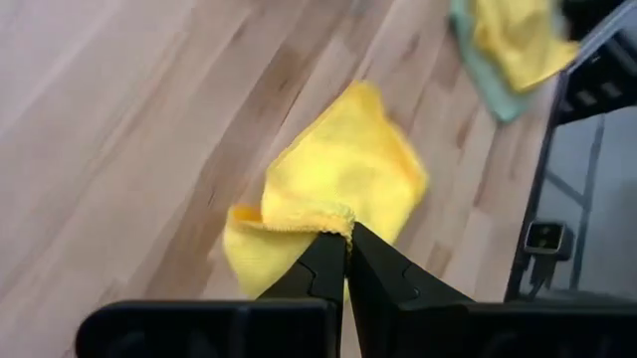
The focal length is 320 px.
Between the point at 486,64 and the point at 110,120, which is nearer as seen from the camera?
the point at 110,120

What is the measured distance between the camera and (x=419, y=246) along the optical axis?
380 millimetres

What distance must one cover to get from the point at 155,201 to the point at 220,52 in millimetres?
155

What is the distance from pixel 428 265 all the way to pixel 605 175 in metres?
2.48

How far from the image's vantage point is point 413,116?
404 mm

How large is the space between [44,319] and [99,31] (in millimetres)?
234

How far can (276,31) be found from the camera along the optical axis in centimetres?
34.2

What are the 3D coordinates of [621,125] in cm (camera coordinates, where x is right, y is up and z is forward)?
(215.7, 40.3, 228.8)

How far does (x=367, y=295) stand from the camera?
0.245 feet

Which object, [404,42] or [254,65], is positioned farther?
[404,42]

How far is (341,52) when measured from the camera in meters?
0.37

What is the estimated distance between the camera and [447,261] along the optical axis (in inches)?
15.49

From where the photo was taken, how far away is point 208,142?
0.978ft

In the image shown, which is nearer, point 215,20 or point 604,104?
point 215,20

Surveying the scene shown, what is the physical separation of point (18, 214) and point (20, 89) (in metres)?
0.10

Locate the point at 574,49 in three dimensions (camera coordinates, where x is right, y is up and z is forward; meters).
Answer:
(0.387, 0.203, 0.486)

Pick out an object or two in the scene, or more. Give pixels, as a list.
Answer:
- towel [343,174]

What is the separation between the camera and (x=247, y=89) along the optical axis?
1.052 ft
